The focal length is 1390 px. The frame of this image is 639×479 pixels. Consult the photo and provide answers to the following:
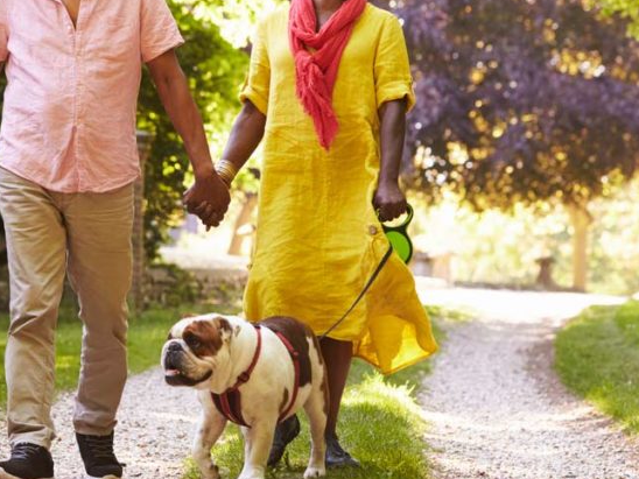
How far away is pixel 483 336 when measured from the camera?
1738 cm

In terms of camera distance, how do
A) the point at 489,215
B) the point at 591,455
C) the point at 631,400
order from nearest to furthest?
the point at 591,455
the point at 631,400
the point at 489,215

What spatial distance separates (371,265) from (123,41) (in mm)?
1407

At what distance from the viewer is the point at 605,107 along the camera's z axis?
26.7 m

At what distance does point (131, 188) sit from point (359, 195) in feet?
3.25

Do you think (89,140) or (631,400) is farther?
(631,400)

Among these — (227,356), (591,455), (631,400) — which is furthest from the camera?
(631,400)

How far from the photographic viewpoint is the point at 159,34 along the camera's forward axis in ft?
19.3

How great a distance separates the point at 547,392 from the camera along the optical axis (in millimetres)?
11602

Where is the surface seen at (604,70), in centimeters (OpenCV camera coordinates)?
(562, -335, 2769)

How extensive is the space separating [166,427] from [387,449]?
2.05 m

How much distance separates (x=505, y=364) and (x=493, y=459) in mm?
6432

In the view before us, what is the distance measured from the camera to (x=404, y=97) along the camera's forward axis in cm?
580

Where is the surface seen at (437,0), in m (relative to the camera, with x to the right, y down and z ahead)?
(2.23, -4.51, 26.15)

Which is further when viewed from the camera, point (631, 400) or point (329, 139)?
point (631, 400)

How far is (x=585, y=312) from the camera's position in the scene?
68.1 ft

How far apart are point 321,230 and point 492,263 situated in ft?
183

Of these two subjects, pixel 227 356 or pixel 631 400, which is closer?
pixel 227 356

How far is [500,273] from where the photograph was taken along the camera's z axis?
63.1 meters

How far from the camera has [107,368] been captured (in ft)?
19.5

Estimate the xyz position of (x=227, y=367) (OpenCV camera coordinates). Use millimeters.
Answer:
(-342, 479, 5187)

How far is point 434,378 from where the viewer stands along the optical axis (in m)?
12.4

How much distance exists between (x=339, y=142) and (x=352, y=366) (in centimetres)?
690
